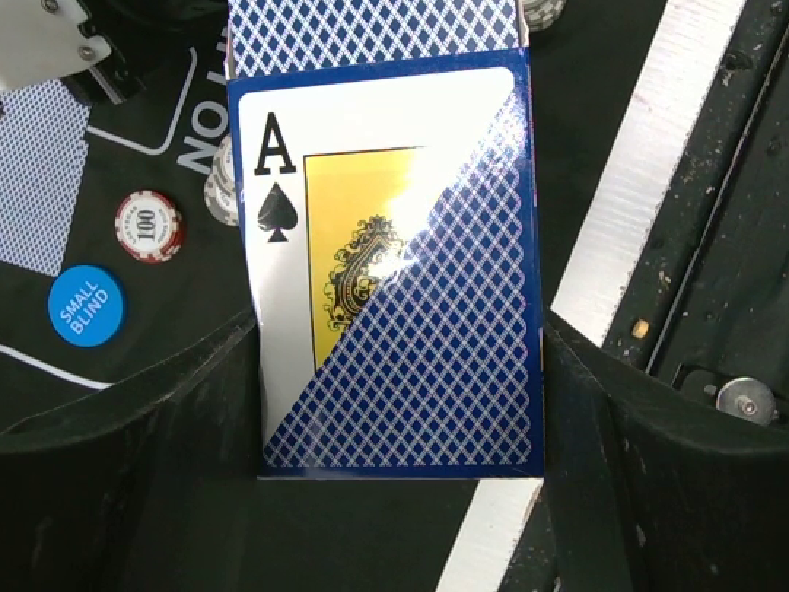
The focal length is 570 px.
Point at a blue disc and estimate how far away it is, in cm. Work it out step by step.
Position in the image: (86, 299)
Edges: (86, 266), (86, 346)
Apparent size = 346 - 266 = 80 px
Physical size ≈ 5.0 cm
Depth = focal length · physical size / apparent size = 570 · 5.0 / 80 = 35.6 cm
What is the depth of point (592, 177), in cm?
31.7
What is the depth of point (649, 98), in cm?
31.2
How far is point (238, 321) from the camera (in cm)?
12.7
